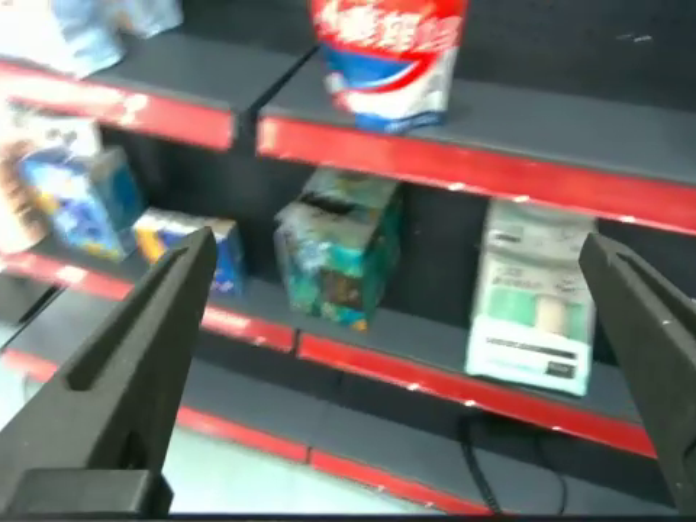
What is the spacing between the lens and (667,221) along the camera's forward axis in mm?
412

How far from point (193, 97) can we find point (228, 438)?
0.744 metres

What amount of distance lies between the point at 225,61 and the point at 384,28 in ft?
0.786

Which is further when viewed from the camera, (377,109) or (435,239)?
(435,239)

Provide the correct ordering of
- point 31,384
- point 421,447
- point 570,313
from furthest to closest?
point 31,384 > point 421,447 > point 570,313

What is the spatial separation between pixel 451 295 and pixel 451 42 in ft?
1.543

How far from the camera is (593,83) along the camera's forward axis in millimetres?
533

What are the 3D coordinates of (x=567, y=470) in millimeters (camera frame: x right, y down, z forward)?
(442, 420, 930)

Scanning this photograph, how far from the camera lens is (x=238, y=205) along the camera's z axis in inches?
35.58

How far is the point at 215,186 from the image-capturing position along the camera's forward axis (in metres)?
0.893

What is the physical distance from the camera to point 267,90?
1.709 feet

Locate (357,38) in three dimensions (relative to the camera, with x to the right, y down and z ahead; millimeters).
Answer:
(10, -200, 431)

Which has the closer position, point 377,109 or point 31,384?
point 377,109

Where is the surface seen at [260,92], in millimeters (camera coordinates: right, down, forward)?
(-92, -181, 518)

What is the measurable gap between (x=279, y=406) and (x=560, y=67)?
0.815m

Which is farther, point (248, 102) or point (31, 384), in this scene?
point (31, 384)

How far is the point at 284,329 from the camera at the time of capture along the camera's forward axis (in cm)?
76.2

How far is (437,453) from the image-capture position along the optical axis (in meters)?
0.956

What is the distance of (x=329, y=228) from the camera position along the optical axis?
2.139 ft

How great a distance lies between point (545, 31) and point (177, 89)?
1.512ft

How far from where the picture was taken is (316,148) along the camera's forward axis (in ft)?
1.613

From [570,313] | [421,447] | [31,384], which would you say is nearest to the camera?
[570,313]

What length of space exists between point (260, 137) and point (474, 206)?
0.429 meters
